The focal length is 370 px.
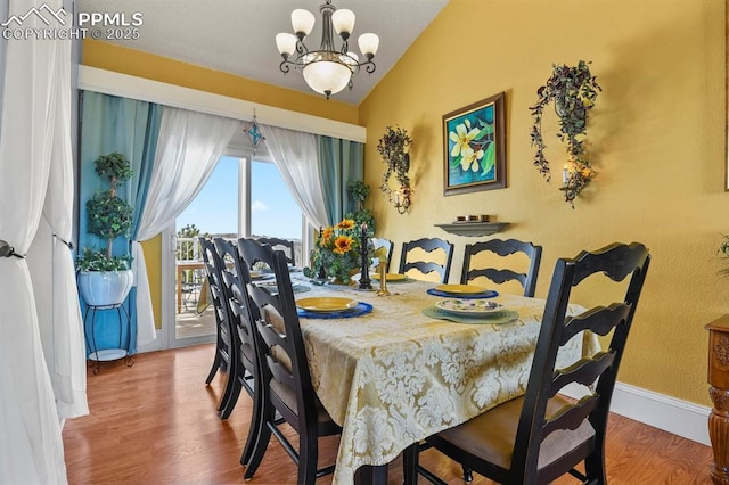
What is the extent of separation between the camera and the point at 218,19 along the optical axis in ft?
10.6

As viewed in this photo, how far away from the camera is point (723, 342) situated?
153 centimetres

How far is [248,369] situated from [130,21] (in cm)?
307

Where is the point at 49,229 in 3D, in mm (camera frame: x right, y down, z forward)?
(-1498, -62, 1765)

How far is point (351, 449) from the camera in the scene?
0.96 metres

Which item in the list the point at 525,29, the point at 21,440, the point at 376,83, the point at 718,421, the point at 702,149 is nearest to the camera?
the point at 21,440

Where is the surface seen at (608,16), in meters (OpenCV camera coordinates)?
(1.53, -1.42, 2.32)

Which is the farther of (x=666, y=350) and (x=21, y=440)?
(x=666, y=350)

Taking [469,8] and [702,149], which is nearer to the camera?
[702,149]

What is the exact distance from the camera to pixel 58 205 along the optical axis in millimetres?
1788

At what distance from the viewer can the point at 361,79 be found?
14.1ft

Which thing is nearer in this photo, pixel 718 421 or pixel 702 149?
pixel 718 421

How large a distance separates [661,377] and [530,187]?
1.44 meters

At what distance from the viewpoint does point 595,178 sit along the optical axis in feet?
7.88

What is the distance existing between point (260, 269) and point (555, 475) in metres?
2.50

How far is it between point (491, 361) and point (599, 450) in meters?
0.46

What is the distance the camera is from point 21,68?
139 cm

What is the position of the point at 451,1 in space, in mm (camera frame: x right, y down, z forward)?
(805, -2225, 3426)

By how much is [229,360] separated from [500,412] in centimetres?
160

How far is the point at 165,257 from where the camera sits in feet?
11.5

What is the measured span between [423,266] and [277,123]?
239 centimetres

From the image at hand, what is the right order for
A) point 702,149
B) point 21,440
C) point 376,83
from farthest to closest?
point 376,83, point 702,149, point 21,440

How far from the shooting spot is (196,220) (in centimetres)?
367
